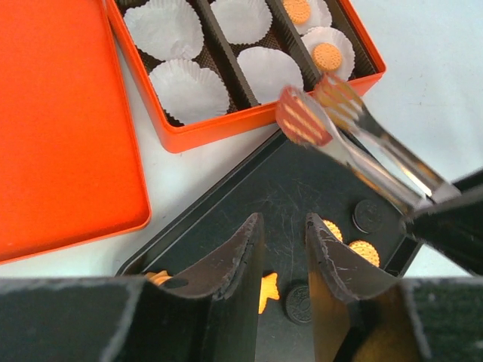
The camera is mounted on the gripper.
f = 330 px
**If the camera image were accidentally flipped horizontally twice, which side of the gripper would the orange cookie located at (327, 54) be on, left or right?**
right

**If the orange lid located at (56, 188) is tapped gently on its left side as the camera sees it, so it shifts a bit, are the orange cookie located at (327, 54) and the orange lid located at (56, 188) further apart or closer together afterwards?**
closer together

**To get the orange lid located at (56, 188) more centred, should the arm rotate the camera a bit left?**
yes

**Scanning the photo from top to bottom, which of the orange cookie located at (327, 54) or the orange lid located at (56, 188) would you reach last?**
the orange lid

